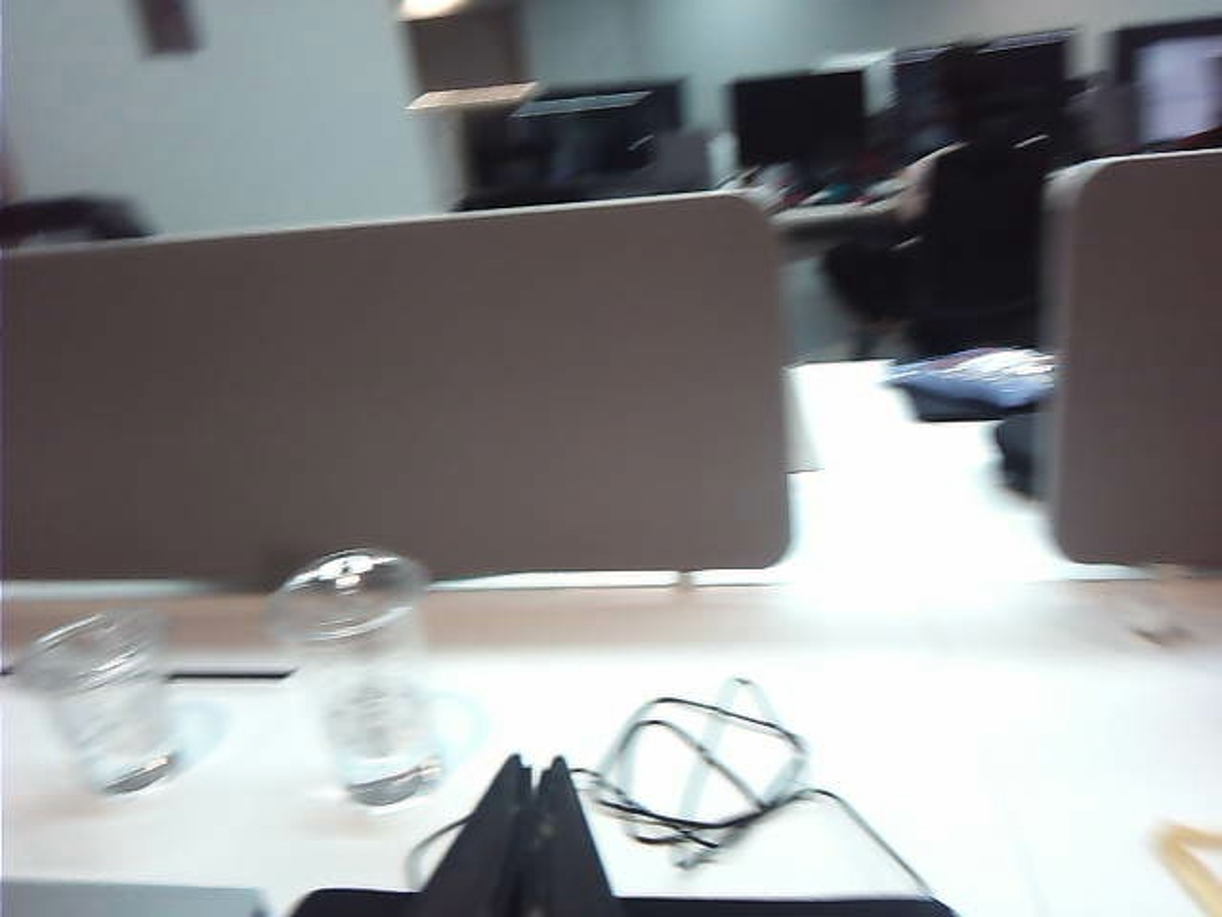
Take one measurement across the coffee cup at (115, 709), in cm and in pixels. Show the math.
Actual size: about 12.3 cm
Endpoints: (73, 624), (152, 783)
Size in pixels = sqrt((152 - 73)^2 + (783 - 624)^2) = 178 px
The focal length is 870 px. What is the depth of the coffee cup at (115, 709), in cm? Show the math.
Distance from the camera = focal length * actual size / size in pixels = 870 * 12.3 / 178 = 60.1 cm
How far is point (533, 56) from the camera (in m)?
4.238
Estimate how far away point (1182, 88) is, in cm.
341.6
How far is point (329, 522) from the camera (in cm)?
79.6
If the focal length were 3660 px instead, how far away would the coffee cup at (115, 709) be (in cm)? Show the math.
Distance from the camera = focal length * actual size / size in pixels = 3660 * 12.3 / 178 = 252.9 cm
